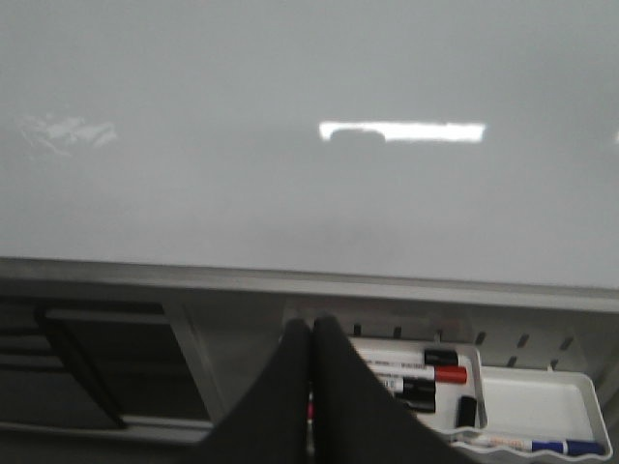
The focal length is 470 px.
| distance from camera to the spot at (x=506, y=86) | 0.319 metres. |
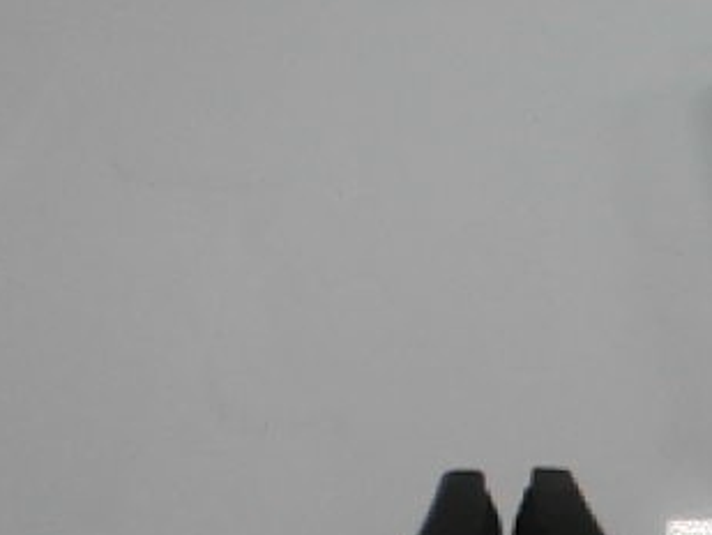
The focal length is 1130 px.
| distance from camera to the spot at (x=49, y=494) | 0.351 metres. |
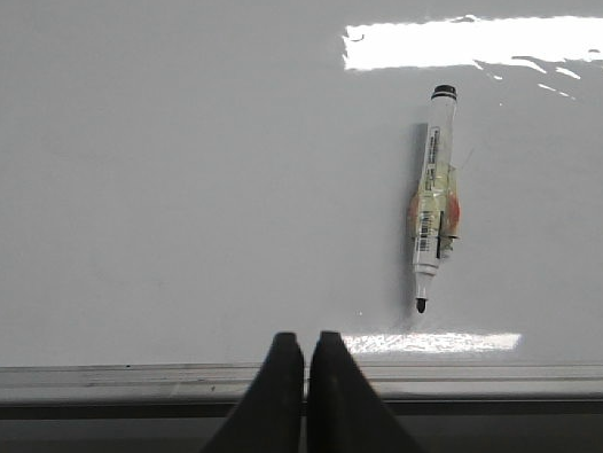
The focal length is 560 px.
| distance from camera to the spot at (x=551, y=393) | 0.318 metres. |
